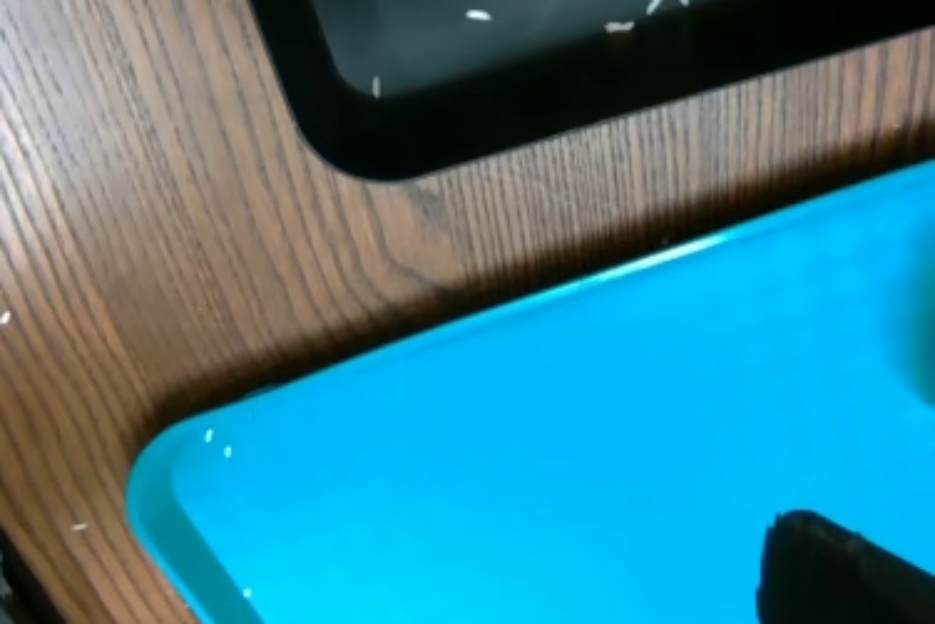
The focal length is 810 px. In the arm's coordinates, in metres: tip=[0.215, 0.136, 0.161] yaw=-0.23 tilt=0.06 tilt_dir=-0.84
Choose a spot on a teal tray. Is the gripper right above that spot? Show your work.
Teal tray: pixel (458, 523)
Where the gripper would land: (353, 112)
Gap right in the image ≈ 0.042 m
Gap up in the image ≈ -0.177 m
Image right, in the arm's axes = (cos(yaw), sin(yaw)) = (cos(-0.23), sin(-0.23)) = (0.974, -0.228)
Image up, in the arm's axes = (-sin(yaw), cos(yaw)) = (0.228, 0.974)
Move = gap right · image right + gap up · image up = 0.042 · (0.974, -0.228) + (-0.177) · (0.228, 0.974) = (0.001, -0.182) m
Goal = tip + move = (0.215, 0.136) + (0.001, -0.182) = (0.216, -0.046) m
Distance to move = √(0.001² + (-0.182)²) = 0.182 m
Lined up (within 0.02 m)? 0.182 ≥ 0.02, so no
